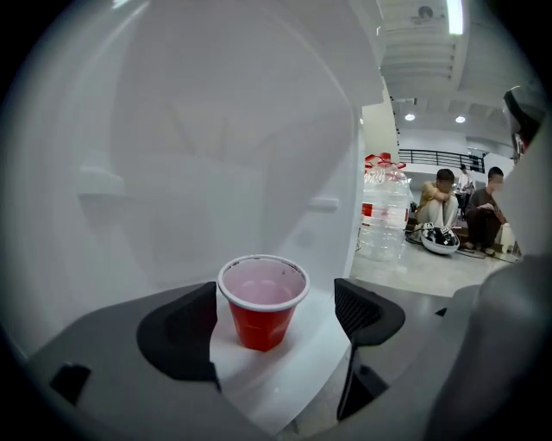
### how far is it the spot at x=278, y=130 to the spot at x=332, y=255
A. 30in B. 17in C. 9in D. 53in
C

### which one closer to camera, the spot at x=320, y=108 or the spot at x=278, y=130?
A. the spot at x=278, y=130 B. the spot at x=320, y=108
B

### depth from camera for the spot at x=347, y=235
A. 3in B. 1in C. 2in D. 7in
D

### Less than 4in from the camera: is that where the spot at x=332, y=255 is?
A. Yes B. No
B

